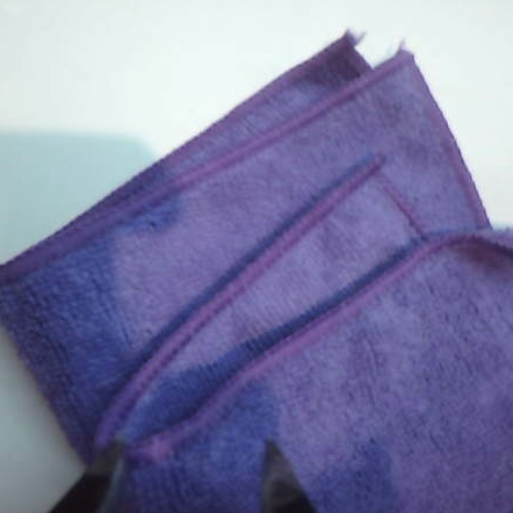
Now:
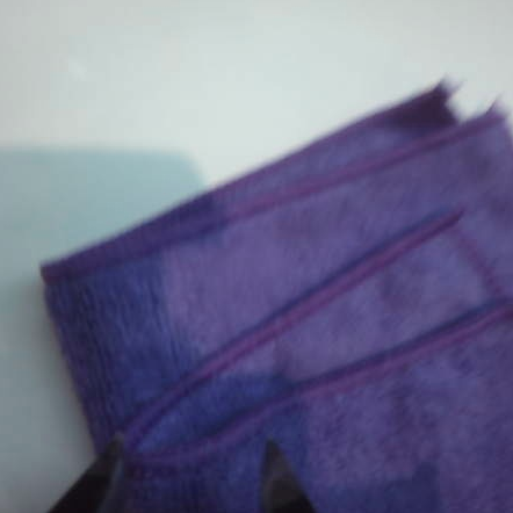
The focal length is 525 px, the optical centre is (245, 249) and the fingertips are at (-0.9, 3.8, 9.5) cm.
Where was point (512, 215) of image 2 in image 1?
[427, 155]
